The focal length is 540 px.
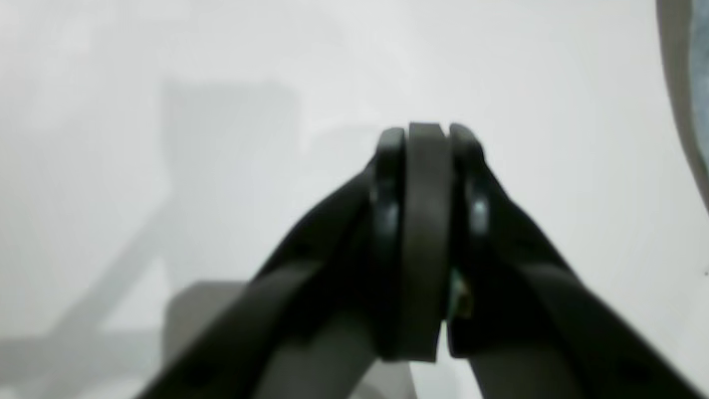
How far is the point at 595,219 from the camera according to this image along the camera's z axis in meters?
0.175

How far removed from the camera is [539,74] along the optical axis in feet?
0.576

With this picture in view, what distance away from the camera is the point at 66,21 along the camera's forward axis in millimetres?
165

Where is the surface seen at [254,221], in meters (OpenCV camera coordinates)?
(-0.028, 0.006, 0.160)

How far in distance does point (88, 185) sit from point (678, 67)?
0.197 meters

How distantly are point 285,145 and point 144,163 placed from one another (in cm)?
3.9

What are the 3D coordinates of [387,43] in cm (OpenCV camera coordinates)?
(1.1, -4.9, 17.0)

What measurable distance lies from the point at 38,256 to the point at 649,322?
0.189m

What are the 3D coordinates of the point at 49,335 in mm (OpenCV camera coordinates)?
(-82, 37, 156)

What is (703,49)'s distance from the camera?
0.604ft

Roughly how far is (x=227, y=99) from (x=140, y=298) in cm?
6.1

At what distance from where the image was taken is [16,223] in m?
0.159

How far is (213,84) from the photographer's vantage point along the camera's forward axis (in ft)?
0.540

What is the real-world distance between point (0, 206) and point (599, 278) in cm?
18.0

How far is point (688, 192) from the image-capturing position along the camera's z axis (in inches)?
7.10

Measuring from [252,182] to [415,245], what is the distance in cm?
8.2

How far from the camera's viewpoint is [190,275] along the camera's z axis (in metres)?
0.158

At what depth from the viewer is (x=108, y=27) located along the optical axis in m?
0.165
